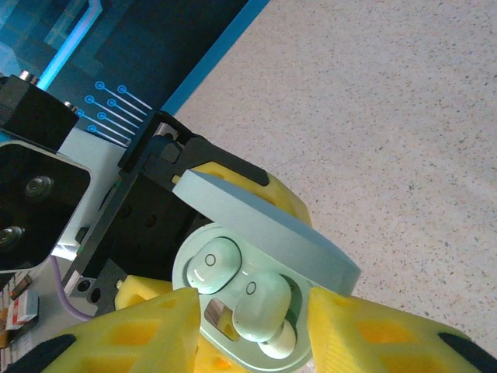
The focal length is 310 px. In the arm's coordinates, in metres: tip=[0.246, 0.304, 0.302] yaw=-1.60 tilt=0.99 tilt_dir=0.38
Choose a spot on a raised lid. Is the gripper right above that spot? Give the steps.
Raised lid: at (272, 228)
Where the gripper would land: (254, 302)
Gap right in the image ≈ 0.014 m
Gap up in the image ≈ 0.017 m
Image right, in the arm's axes = (cos(yaw), sin(yaw)) = (cos(-1.60), sin(-1.60)) = (-0.029, -1.000)
Image up, in the arm's axes = (-sin(yaw), cos(yaw)) = (1.000, -0.029)
Move = gap right × image right + gap up × image up = 0.014 × (-0.029, -1.000) + 0.017 × (1.000, -0.029) = (0.017, -0.014) m
New position = tip + move = (0.246, 0.304) + (0.017, -0.014) = (0.263, 0.290) m
Length of the move = √(0.017² + (-0.014)²) = 0.022 m
Lined up (within 0.02 m)? 0.022 ≥ 0.02, so no
